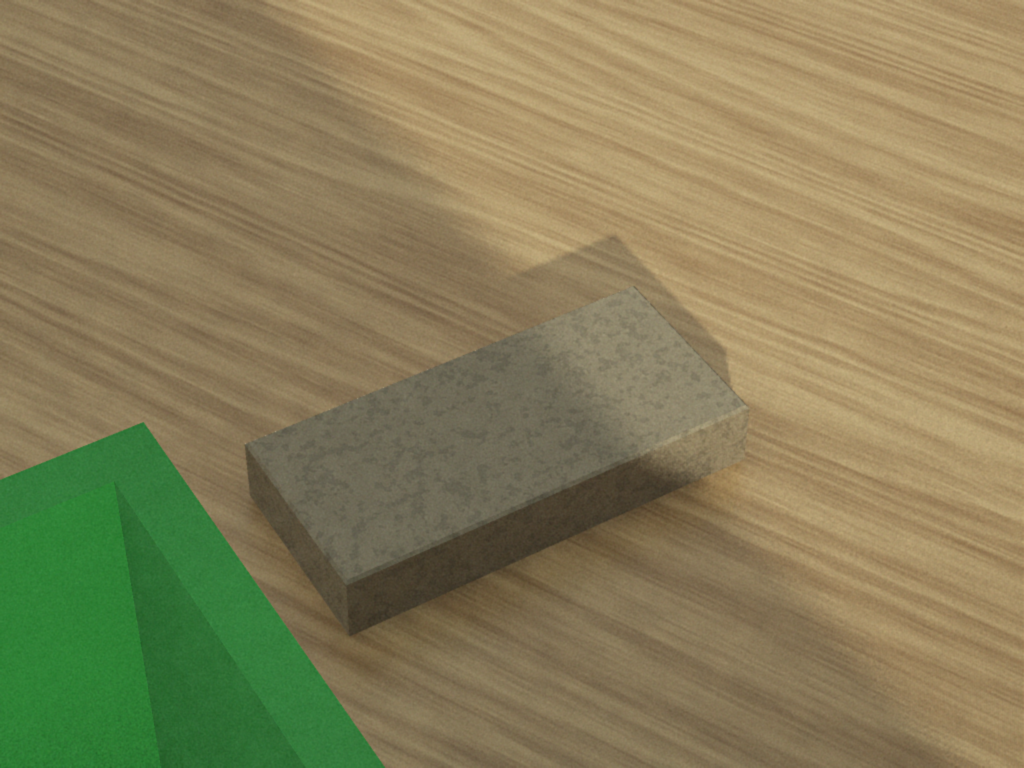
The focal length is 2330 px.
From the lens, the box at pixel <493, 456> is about 0.567m away.
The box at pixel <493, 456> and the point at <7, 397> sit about 0.135m from each other.
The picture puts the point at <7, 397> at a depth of 0.608m.
